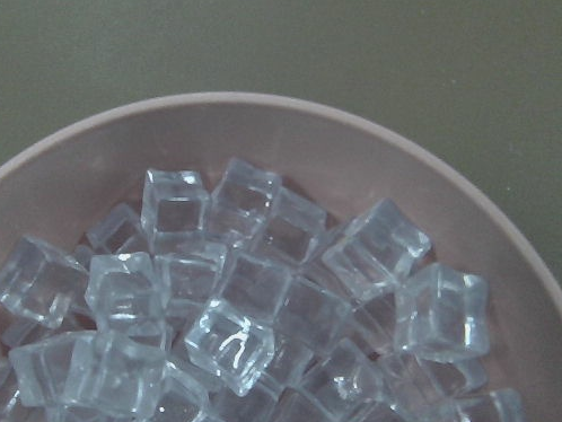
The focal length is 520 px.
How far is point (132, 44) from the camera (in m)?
0.274
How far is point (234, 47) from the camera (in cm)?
27.0
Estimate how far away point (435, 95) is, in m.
0.257
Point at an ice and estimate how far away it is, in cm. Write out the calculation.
Pixel: (40, 280)
Edge pixels: (6, 260), (70, 305)
Size in pixels = sqrt((70 - 6)**2 + (305 - 260)**2) = 78 px
Actual size ~ 2.6 cm
Depth = focal length * actual size / size in pixels = 520 * 2.6 / 78 = 17.3 cm
